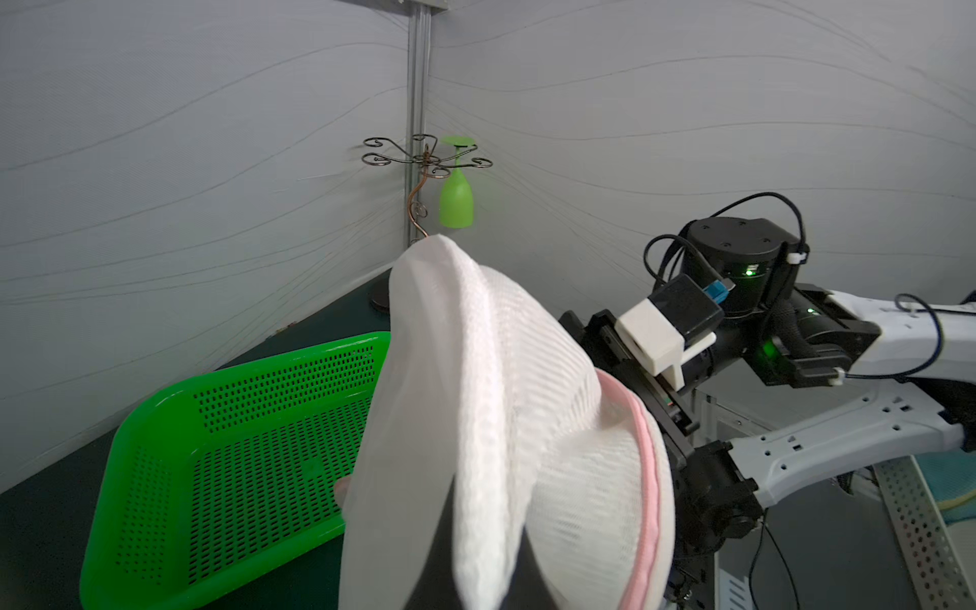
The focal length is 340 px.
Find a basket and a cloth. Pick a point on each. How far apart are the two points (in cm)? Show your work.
Basket: at (232, 454), depth ≈ 47.8 cm
Cloth: at (489, 409), depth ≈ 9.0 cm
Offset across the image ≈ 39.5 cm
Depth offset = 47.8 - 9.0 = 38.8 cm
Distance = √(offset across the image² + depth offset²) = √(39.5² + 38.8²) = 55.4 cm
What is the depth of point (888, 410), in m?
0.38
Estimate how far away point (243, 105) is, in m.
0.50
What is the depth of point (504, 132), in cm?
73.4
